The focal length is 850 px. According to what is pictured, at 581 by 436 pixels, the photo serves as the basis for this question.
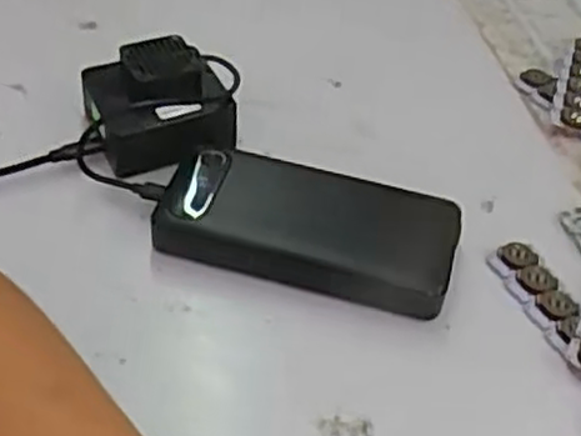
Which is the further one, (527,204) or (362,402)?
(527,204)

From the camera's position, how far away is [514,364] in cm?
41.9

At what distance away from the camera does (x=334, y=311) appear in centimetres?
43.5

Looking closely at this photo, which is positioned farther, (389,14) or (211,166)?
(389,14)

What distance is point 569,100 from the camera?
0.566 m

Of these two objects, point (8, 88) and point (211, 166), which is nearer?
point (211, 166)

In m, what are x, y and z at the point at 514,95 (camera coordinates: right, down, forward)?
(0.153, -0.084, 0.584)

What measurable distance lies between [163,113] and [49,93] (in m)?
0.100

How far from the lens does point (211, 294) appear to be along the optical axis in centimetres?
44.0

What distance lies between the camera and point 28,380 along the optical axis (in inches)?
10.16

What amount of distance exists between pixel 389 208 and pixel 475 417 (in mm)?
123

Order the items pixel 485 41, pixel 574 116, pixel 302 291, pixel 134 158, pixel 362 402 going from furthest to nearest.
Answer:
pixel 485 41, pixel 574 116, pixel 134 158, pixel 302 291, pixel 362 402

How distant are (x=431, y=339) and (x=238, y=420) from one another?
0.354ft

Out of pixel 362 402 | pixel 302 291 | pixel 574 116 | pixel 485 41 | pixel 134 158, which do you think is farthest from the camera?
pixel 485 41

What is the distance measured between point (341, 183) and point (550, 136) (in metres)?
0.163

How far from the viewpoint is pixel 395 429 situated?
1.274ft

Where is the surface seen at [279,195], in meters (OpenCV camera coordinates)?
(-0.006, -0.012, 0.464)

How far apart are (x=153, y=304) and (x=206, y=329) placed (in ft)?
0.110

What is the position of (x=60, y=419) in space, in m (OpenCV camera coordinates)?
(-0.069, 0.060, 0.254)

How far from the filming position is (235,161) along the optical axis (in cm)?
47.5

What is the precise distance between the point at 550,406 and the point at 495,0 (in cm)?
37.8

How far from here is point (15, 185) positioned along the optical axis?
0.483m

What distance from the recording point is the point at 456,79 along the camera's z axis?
23.38 inches
